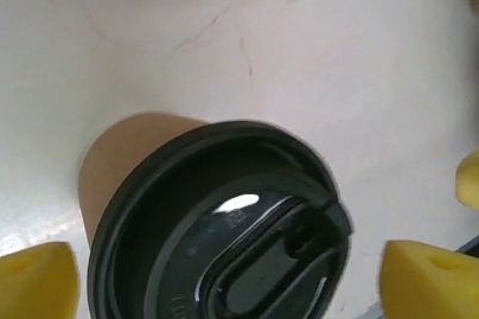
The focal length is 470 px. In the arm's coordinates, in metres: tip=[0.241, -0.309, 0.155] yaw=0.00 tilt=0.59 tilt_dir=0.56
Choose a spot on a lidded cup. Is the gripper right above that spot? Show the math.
Lidded cup: pixel (219, 259)
Going straight down, the gripper lands at: (159, 204)
Gap right in the picture ≈ 0.016 m
Gap up in the picture ≈ -0.018 m
Picture right, in the arm's axes = (cos(yaw), sin(yaw)) = (cos(0.00), sin(0.00)) = (1.000, 0.000)
Picture up, in the arm's axes = (-sin(yaw), cos(yaw)) = (0.000, 1.000)
Move = gap right × picture right + gap up × picture up = 0.016 × (1.000, 0.000) + (-0.018) × (0.000, 1.000) = (0.016, -0.018) m
Target = tip + move = (0.241, -0.309) + (0.016, -0.018) = (0.257, -0.327) m
Distance to move = √(0.016² + (-0.018)²) = 0.024 m
Lined up (within 0.02 m)? 0.024 ≥ 0.02, so no
